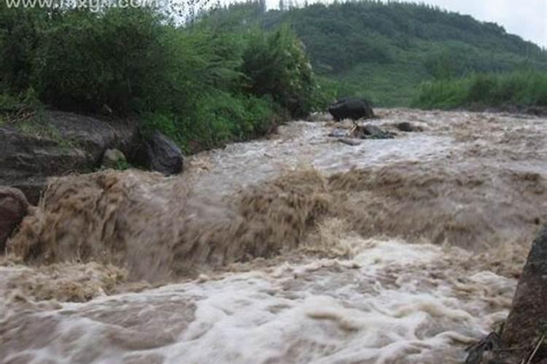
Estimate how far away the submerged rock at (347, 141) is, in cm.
943.0
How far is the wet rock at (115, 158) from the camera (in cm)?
703.1
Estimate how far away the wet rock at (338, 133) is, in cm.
1062.9
